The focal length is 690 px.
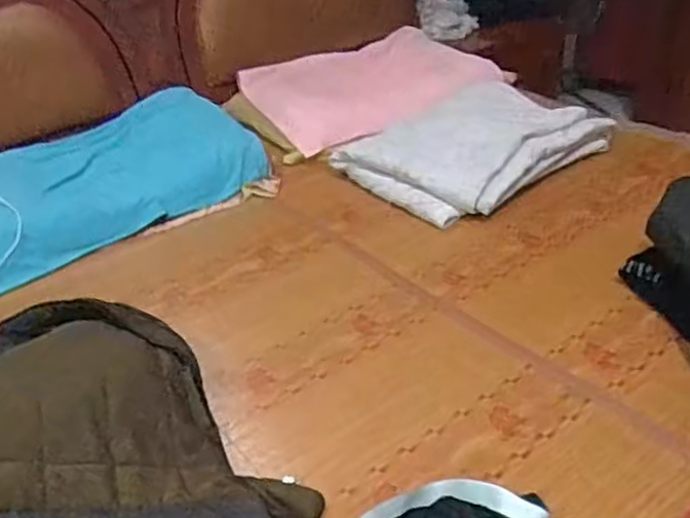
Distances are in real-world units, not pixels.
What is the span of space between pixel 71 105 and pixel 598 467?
1500mm

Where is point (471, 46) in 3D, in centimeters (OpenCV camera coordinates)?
(39.1, -65.4, 213.0)

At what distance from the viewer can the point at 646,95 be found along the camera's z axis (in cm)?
249.8

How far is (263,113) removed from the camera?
1.71 meters

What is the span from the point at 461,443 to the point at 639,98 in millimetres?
2077

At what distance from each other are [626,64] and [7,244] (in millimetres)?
2223

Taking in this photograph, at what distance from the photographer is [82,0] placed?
1.69m

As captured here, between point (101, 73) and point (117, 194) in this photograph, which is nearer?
point (117, 194)

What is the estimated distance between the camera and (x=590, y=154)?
149.9cm

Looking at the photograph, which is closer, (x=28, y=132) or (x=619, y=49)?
(x=28, y=132)

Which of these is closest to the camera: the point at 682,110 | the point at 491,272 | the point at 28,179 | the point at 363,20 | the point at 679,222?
the point at 679,222

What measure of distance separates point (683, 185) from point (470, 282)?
0.36 meters

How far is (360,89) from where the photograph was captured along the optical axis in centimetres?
170.9

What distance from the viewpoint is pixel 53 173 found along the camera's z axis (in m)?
1.39

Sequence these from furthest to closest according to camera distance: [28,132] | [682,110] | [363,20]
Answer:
1. [682,110]
2. [363,20]
3. [28,132]

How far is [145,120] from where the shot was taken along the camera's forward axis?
5.112 feet

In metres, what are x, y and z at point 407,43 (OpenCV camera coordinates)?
(0.171, -0.593, 1.903)

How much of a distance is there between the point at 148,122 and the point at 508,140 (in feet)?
2.59

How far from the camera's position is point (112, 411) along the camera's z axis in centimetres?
82.7

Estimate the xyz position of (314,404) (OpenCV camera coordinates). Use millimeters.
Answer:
(-43, 205, 973)

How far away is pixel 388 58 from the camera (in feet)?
6.05

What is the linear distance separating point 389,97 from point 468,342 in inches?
31.50

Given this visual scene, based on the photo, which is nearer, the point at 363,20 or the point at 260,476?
the point at 260,476
